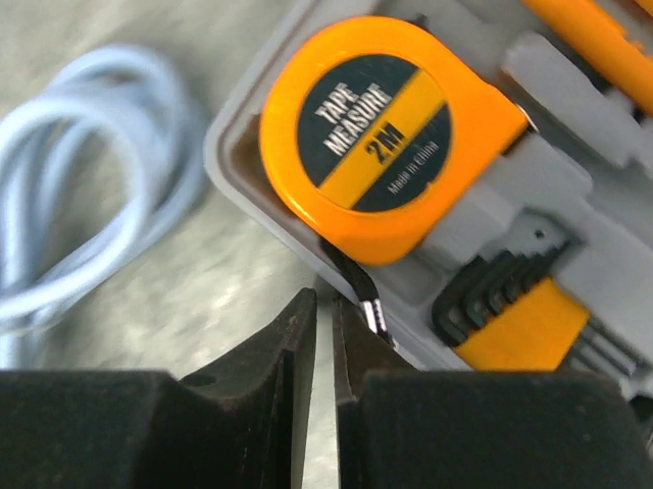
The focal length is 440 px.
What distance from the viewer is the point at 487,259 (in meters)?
0.119

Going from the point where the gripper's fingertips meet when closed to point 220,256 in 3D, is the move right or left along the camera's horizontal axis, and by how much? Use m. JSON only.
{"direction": "left", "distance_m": 0.036}

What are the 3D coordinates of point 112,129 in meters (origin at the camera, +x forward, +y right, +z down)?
(0.122, -0.058, -0.031)

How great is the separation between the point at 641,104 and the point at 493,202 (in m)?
0.045

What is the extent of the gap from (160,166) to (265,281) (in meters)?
0.052

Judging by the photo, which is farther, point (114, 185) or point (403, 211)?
point (114, 185)

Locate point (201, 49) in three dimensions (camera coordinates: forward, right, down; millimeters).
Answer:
(144, -41, -64)

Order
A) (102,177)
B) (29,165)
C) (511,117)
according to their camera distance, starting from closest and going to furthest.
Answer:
1. (511,117)
2. (29,165)
3. (102,177)

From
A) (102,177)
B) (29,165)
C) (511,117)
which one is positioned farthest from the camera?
(102,177)

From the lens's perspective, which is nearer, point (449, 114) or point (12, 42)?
point (449, 114)

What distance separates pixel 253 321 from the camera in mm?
161

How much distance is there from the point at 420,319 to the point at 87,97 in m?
0.112

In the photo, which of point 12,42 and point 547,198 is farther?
point 12,42

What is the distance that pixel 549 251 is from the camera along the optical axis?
0.384 ft

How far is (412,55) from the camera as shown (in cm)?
10.6

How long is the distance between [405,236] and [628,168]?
64 mm

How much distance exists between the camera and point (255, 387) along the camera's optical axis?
0.221 feet

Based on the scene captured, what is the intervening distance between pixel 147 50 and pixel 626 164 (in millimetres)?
142

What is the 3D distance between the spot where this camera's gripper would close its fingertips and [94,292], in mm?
89

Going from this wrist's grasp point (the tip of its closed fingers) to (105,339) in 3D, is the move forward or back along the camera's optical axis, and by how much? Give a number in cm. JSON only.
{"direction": "forward", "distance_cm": 2.4}

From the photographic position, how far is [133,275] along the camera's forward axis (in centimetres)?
16.5

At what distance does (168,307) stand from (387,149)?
0.103 meters

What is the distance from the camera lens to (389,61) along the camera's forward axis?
107mm

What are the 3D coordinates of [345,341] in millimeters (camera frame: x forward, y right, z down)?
(96, 4, 21)

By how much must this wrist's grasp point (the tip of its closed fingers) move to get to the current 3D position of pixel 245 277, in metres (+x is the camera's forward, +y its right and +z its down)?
(0.008, -0.028, -0.006)

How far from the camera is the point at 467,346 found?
123mm

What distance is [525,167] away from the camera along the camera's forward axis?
0.109m
